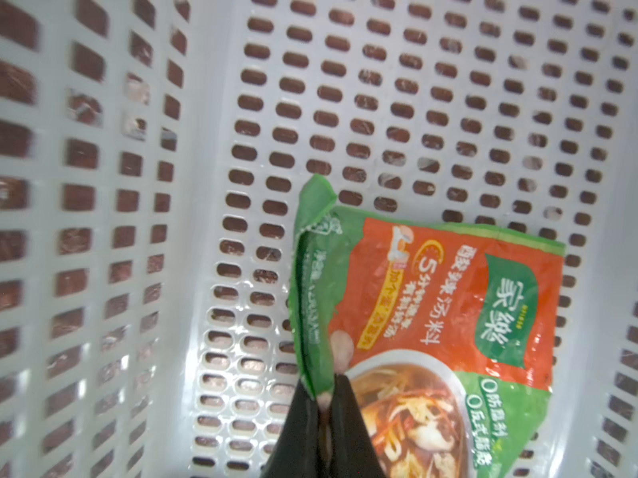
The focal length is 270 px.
1. Which is further into the scene, the surface at column 61, row 191 or the surface at column 578, row 94?
surface at column 578, row 94
2. Estimate depth: the surface at column 110, row 24. Give it in m. Leave out the unit.
0.083
3. How far off is the surface at column 498, row 52 from whoever took this picture? Give it in m. Leave out the unit.
0.111
4. I'm wondering how far the surface at column 578, row 94 is from the surface at column 110, row 24. Give it in m. Leave out the unit.
0.181
